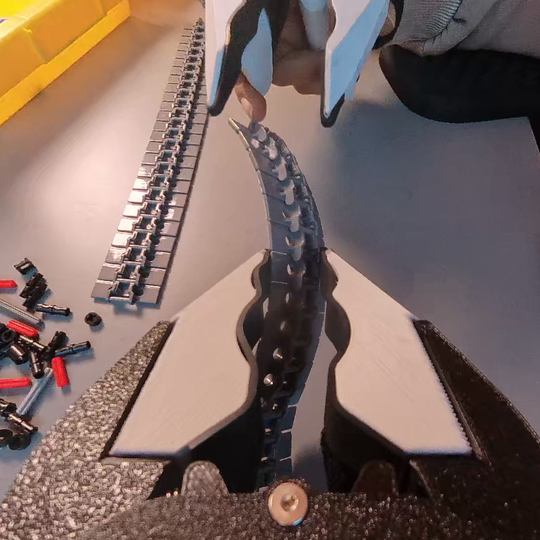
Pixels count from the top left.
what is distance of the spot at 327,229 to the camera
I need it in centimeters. Estimated at 23.2 centimeters.
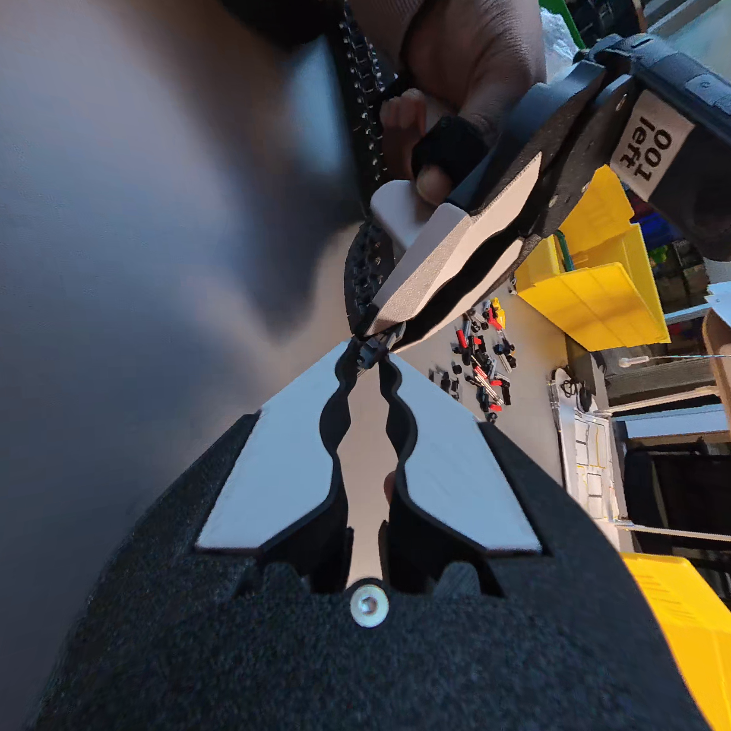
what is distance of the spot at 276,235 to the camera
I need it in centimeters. Estimated at 19.0 centimeters.
